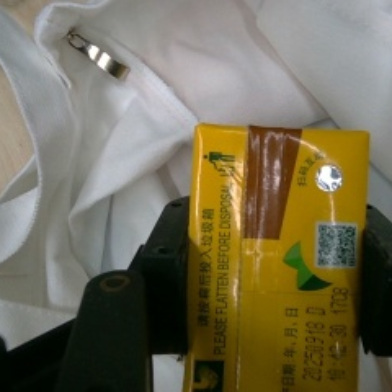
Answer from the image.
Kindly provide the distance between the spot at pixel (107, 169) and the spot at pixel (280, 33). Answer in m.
0.117 metres
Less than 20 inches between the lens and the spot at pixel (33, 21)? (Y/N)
Y
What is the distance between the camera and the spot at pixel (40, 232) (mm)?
173 millimetres
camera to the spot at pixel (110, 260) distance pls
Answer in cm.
21.2 centimetres
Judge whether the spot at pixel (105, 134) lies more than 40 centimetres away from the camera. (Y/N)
N
